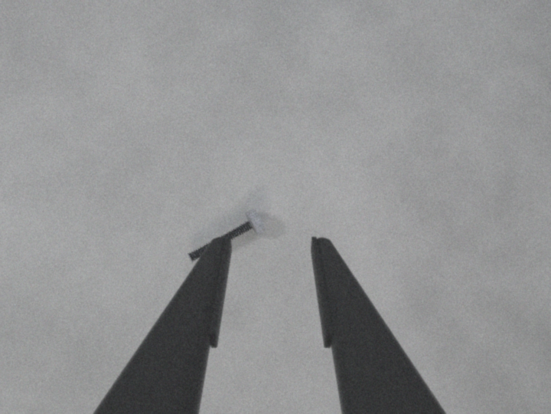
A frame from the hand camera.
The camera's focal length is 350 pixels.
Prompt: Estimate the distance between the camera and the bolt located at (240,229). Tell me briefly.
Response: It's roughly 19.4 centimeters from the lens.

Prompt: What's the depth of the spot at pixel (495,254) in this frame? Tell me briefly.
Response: The camera is 22.8 centimeters from the spot at pixel (495,254).

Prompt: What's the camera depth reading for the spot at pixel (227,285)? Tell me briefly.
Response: 19.9 centimeters.

